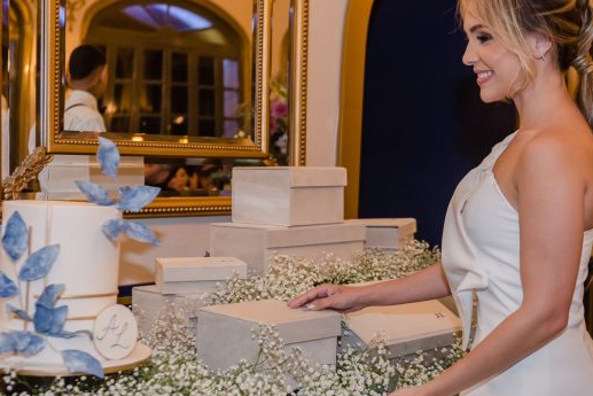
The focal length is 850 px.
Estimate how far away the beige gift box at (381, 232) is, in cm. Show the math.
Edges: (346, 221), (415, 220)
Physical size ≈ 23.0 cm
Size in pixels = √((415 - 346)² + (221 - 220)²) = 69 px
Depth = focal length × physical size / size in pixels = 850 × 23.0 / 69 = 283.3 cm
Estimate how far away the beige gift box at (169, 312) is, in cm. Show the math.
Edges: (131, 304), (203, 304)
Physical size ≈ 17.6 cm
Size in pixels = 203 - 131 = 72 px
Depth = focal length × physical size / size in pixels = 850 × 17.6 / 72 = 207.8 cm
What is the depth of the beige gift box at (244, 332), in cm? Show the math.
Edges: (195, 336), (340, 331)
Physical size ≈ 31.3 cm
Size in pixels = √((340 - 195)² + (336 - 331)²) = 145 px
Depth = focal length × physical size / size in pixels = 850 × 31.3 / 145 = 183.5 cm
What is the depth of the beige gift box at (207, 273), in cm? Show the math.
Edges: (155, 274), (247, 274)
Physical size ≈ 22.4 cm
Size in pixels = 247 - 155 = 92 px
Depth = focal length × physical size / size in pixels = 850 × 22.4 / 92 = 207.0 cm
